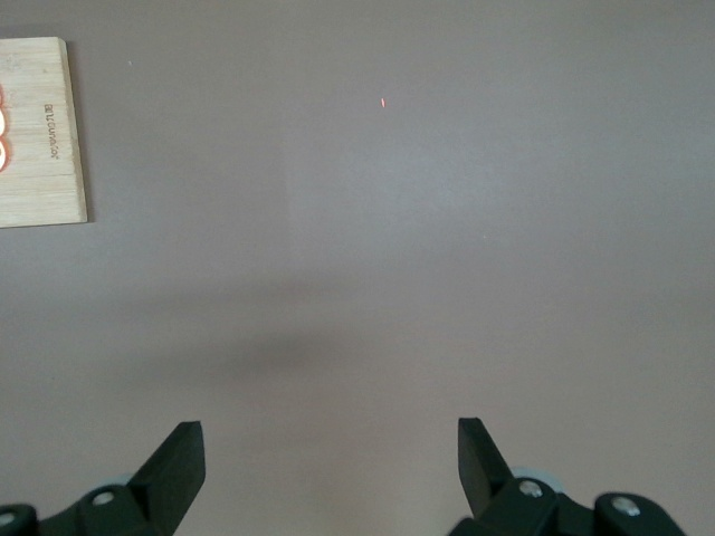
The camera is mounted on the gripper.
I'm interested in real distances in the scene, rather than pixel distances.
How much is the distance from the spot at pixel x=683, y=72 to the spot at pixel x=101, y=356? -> 89.5 cm
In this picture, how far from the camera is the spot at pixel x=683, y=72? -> 58.1 cm
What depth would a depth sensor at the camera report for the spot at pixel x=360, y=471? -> 63.2 cm
